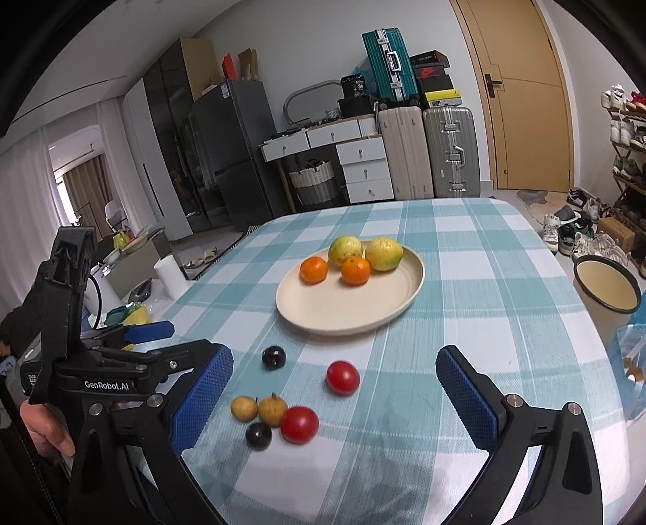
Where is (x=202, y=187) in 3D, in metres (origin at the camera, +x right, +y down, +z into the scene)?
(-1.485, -1.033, 2.359)

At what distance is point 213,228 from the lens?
8.704 ft

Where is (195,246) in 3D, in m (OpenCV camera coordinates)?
(-1.597, -0.377, 2.510)

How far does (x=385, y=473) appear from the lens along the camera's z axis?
141 millimetres

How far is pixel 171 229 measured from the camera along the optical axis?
2.82 metres

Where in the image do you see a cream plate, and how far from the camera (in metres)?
(343,311), 0.311 metres

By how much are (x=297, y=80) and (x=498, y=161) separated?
6.583 feet

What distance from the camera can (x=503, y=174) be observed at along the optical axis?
5.855 ft

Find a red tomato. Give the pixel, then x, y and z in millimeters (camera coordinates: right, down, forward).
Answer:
[342, 378], at (7, 85, 204)

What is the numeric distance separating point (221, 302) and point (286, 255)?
166 mm

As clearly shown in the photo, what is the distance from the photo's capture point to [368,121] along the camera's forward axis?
1.51m

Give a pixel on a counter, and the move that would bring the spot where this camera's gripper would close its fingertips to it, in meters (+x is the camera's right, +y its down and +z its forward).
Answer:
[505, 283], offset (0.224, -0.032, 0.143)

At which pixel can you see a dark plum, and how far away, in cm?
[273,356], 25.2 cm

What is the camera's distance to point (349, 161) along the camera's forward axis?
5.675 ft

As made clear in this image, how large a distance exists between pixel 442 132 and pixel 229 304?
5.633ft

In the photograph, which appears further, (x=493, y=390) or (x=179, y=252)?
(x=179, y=252)

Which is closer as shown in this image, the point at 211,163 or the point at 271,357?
the point at 271,357

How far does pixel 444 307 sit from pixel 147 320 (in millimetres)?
694

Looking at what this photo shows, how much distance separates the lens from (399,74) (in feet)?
4.10

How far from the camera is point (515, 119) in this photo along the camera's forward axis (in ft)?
4.71

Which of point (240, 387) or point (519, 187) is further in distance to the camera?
point (519, 187)
